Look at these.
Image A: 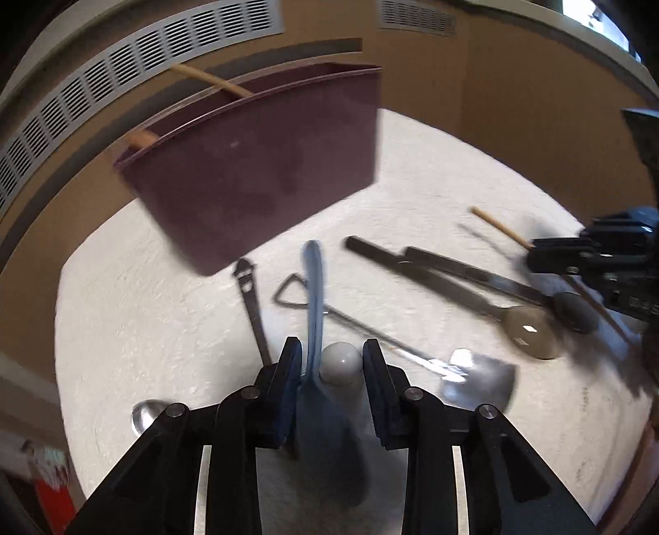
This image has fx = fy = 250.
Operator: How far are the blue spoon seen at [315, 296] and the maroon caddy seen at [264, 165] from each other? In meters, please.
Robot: 0.086 m
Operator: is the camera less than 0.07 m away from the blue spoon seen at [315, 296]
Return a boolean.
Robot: false
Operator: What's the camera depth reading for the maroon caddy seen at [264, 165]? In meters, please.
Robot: 0.137 m
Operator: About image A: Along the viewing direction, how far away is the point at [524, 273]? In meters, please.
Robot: 0.146 m
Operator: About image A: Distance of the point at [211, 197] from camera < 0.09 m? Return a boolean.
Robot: false
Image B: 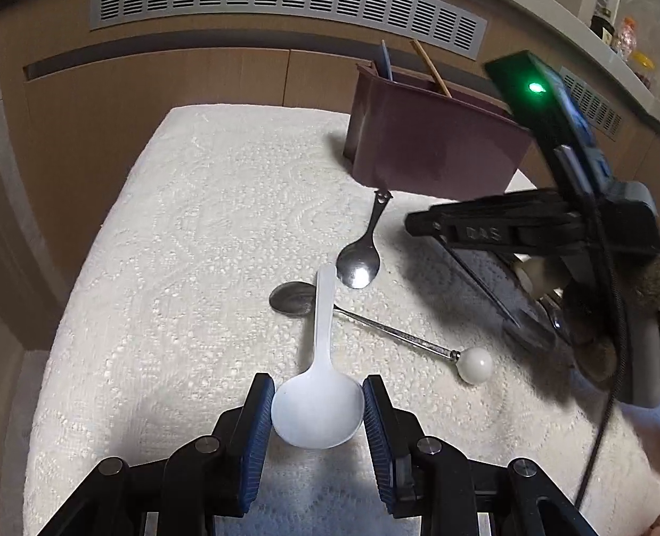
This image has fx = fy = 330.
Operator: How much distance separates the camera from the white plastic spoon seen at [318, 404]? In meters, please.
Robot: 0.125 m
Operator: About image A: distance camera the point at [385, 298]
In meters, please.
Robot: 0.148 m
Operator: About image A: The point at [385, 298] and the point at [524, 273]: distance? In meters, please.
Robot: 0.111 m
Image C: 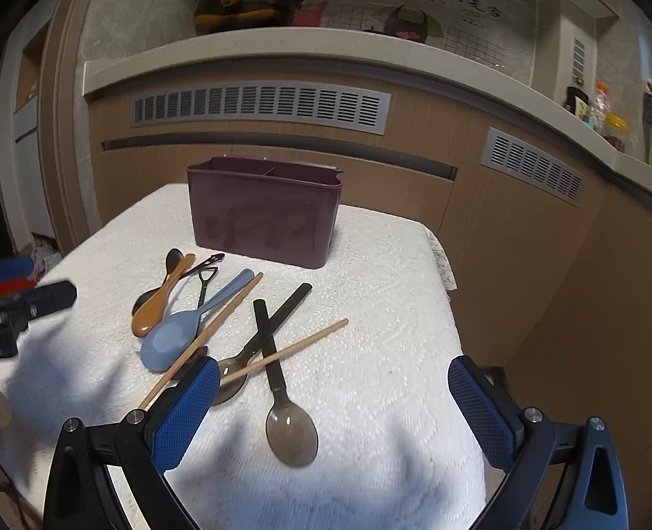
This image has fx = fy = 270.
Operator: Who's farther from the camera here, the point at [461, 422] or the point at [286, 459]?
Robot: the point at [461, 422]
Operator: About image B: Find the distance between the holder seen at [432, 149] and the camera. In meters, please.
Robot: 0.280 m
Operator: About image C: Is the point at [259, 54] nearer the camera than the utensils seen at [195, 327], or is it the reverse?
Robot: the utensils seen at [195, 327]
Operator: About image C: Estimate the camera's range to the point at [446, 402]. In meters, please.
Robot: 0.189 m
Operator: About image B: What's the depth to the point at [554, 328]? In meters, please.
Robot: 0.217 m
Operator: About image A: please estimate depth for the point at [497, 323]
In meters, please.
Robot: 0.129 m
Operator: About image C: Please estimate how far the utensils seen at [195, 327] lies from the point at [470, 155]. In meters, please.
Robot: 0.510 m
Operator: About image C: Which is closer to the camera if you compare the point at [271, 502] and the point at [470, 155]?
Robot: the point at [271, 502]
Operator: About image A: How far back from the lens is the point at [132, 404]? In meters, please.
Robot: 0.116 m
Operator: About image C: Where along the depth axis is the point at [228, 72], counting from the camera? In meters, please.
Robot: 0.404 m
